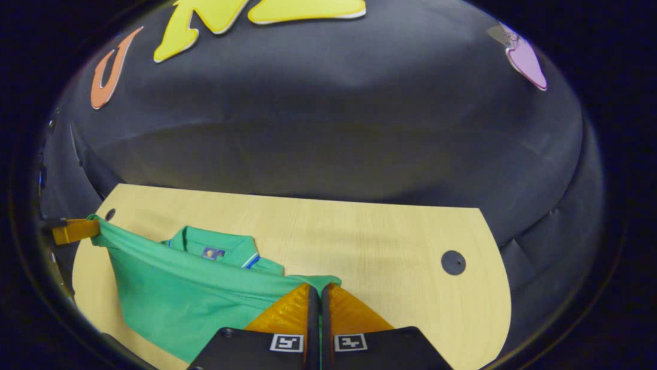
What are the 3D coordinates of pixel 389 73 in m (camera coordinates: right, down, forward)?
(0.076, -0.156, 0.189)

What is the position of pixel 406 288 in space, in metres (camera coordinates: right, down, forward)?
(0.115, 0.164, 0.220)

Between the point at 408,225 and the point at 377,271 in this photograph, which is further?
the point at 408,225

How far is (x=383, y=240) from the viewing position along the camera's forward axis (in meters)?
0.293

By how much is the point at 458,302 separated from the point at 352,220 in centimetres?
25.1

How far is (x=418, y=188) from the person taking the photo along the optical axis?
33.3 cm

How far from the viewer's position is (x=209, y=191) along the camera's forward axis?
36.9cm

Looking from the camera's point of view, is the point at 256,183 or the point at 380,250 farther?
the point at 256,183

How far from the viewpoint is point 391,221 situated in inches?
12.95

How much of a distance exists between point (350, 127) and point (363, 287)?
9.84 inches

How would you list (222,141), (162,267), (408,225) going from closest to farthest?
(162,267) → (222,141) → (408,225)

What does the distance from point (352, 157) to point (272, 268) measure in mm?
222

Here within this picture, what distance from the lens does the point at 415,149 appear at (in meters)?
0.270

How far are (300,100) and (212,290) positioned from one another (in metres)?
0.285

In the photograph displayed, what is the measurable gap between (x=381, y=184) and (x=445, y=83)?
22.2cm

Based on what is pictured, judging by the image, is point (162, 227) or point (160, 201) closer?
point (162, 227)

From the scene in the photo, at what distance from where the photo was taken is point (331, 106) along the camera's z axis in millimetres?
229

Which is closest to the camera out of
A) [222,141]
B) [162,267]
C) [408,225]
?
[162,267]

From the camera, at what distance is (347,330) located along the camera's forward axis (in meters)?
0.068

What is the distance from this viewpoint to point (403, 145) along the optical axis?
0.878ft

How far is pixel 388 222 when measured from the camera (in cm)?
32.5

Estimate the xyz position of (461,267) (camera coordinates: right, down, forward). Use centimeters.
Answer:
(23.3, 15.1, 24.0)

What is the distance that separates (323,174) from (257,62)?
8.86 inches
